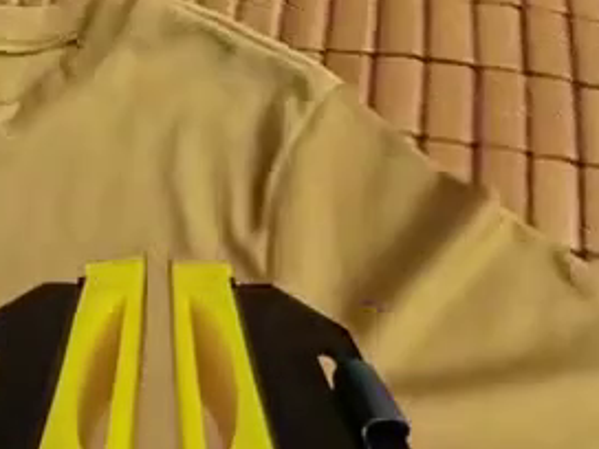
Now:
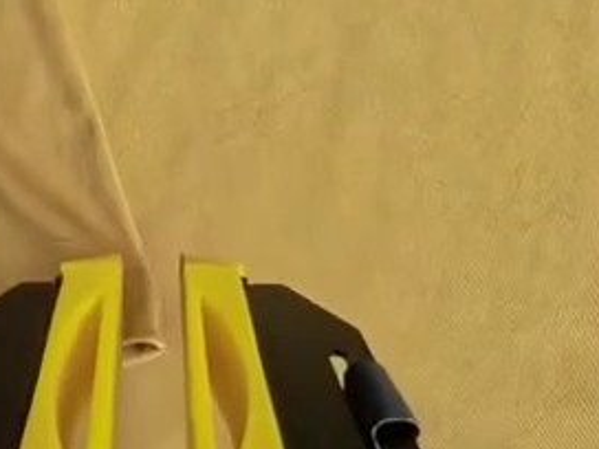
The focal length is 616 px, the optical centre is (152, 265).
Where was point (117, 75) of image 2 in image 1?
out of view
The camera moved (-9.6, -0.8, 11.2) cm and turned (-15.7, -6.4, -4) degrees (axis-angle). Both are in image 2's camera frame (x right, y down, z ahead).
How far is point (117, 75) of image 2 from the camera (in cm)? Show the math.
Match in image 1: out of view, so can't triangulate
Depth ≈ 20.5 cm
